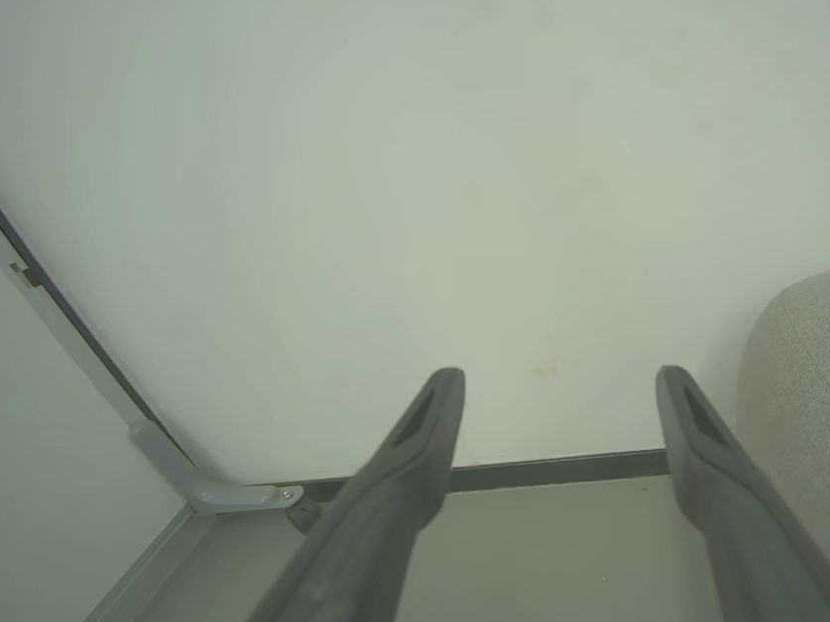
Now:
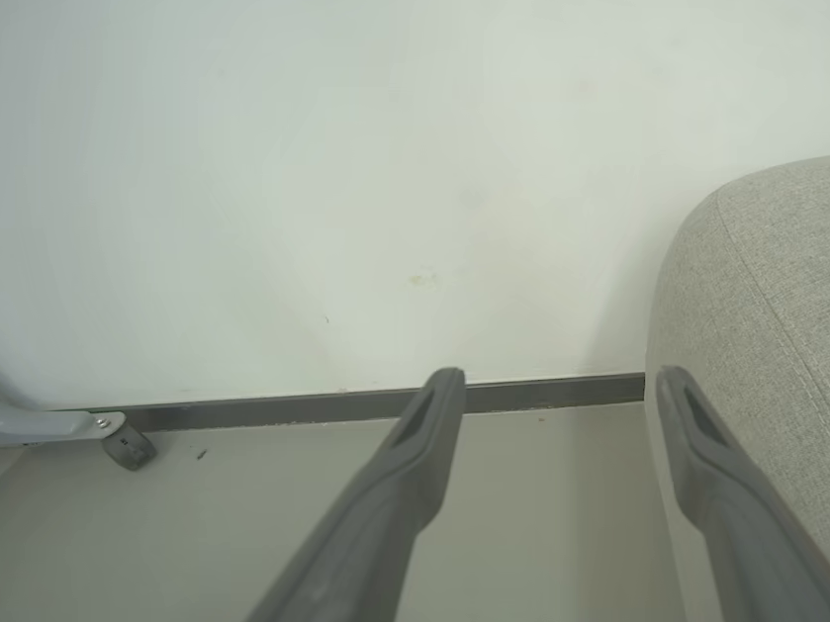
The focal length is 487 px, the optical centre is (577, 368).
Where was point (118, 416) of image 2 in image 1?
[298, 489]
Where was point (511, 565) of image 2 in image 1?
[627, 614]
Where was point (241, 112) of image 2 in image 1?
[421, 260]
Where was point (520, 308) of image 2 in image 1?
[623, 390]
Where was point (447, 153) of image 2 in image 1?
[567, 277]
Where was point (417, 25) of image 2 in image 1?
[549, 194]
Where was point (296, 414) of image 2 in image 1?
hidden
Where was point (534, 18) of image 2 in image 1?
[633, 181]
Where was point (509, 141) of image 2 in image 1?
[615, 265]
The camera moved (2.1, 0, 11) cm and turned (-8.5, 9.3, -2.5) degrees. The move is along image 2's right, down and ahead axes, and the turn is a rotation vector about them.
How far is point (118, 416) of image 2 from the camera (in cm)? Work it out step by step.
Match in image 1: (298, 489)
Lens distortion: too large to triangulate
Depth by eye ≈ 64.2 cm
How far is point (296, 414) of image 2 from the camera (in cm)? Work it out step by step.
Match in image 1: hidden, so can't triangulate
Depth by eye ≈ 67.3 cm
